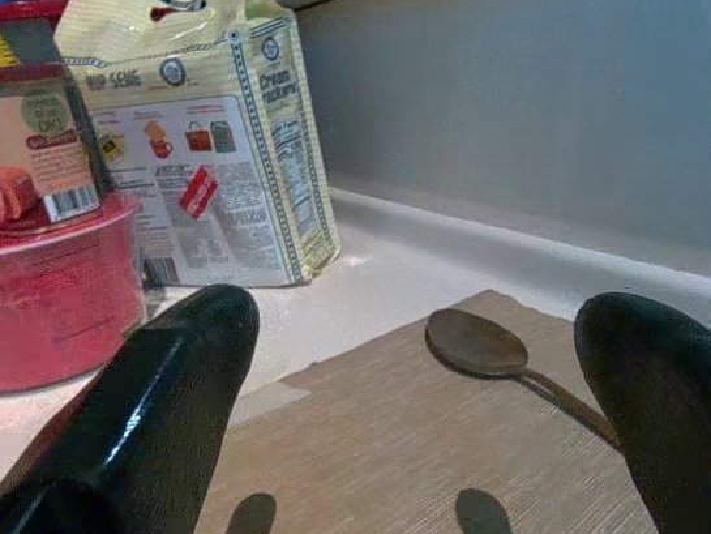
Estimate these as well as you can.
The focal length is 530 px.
Which is closest to the camera between the spot at 3,310 and the spot at 226,520?
Answer: spot at 226,520
For this photo, is the spot at 175,512 or the spot at 635,273 closer to the camera?
Answer: spot at 175,512
What is the depth value of the spot at 543,397? Answer in centimeters. Roughly is fine. Number only.
Answer: 23
Tell me the distance from the viewpoint to the spot at 114,85. Answer in centimeters. Roughly is fine. Number only.
Answer: 34
How far apart, point to point, are the spot at 428,478 and the spot at 635,273? Answer in centimeters. Roughly is fine. Number only.
Answer: 16
What distance is the spot at 428,478 from the camera at? Answer in centimeters. Roughly is fine. Number only.
Answer: 20
how far between the spot at 543,397 and the spot at 175,512
Answer in centimeters. Roughly is fine. Number only.
Answer: 19
